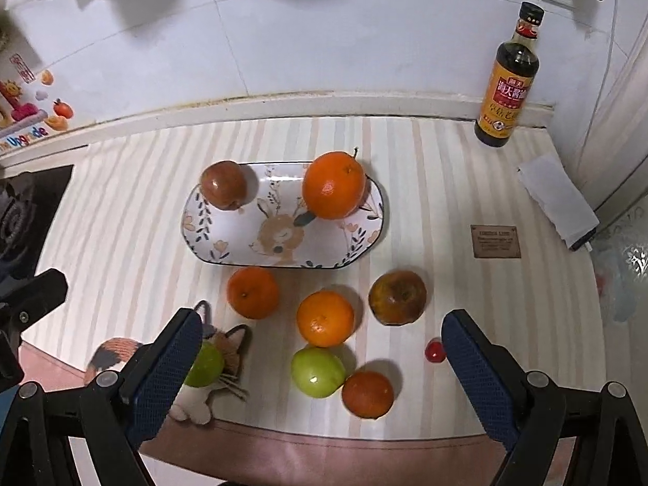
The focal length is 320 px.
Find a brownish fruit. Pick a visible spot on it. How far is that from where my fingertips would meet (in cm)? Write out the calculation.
Where the fingertips would meet: at (323, 311), depth ≈ 12.9 cm
Brownish fruit: at (399, 293), depth ≈ 31.7 cm
Ahead = object depth - fingertip depth = 31.7 - 12.9 = 18.8 cm
Right of the fingertips ≈ 7.9 cm
Down from the fingertips ≈ 3.5 cm
Total distance = √(ahead² + right² + down²) = √(18.8² + 7.9² + 3.5²) = 20.7 cm
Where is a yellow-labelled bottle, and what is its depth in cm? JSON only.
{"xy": [516, 61], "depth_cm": 31.8}
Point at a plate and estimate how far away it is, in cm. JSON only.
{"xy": [272, 230], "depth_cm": 42.0}
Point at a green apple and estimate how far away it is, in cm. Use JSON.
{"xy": [318, 373], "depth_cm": 29.5}
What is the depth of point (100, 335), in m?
0.38
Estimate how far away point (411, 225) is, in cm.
41.1
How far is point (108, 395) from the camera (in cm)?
5.9
